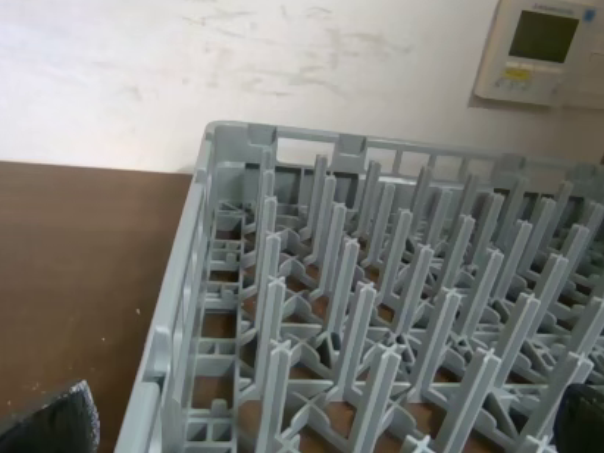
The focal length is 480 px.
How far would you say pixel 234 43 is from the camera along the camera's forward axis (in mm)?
538

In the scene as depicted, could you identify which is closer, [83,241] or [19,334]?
[19,334]

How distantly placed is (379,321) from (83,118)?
0.414m

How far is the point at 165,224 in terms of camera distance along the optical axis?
1.627ft

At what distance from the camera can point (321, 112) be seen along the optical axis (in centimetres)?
58.9

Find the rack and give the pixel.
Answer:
(412, 337)

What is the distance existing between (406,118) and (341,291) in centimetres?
34.3

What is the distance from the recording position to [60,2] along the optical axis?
0.500 m

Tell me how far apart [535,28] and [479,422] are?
480 mm

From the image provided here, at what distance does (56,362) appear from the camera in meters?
0.319

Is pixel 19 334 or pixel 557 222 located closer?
pixel 19 334

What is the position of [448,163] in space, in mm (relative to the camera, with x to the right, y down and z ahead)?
(171, -73, 548)

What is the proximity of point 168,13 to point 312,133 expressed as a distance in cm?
20.4

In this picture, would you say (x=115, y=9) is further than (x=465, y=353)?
Yes

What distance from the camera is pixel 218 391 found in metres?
0.304

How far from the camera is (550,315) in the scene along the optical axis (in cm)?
41.9

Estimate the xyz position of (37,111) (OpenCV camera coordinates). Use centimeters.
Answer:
(-30.0, -13.1, 55.1)

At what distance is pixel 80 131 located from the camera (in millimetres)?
567
